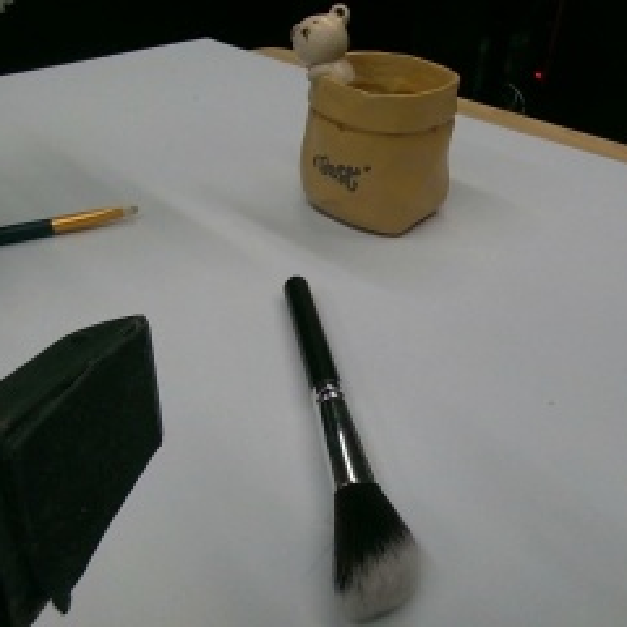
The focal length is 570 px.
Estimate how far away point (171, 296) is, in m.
0.26
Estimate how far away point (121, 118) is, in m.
0.43
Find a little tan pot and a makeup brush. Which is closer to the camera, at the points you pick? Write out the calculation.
Little tan pot: at (374, 155), depth ≈ 28.2 cm
Makeup brush: at (374, 542), depth ≈ 14.9 cm
Compare the depths: 14.9 < 28.2
Closer: makeup brush
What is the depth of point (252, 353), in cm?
23.1
